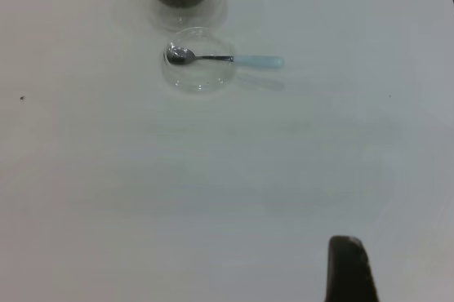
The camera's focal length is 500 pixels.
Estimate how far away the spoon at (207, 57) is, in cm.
58.6
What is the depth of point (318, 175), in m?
0.510
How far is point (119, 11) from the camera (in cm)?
61.9
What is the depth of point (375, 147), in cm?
52.7
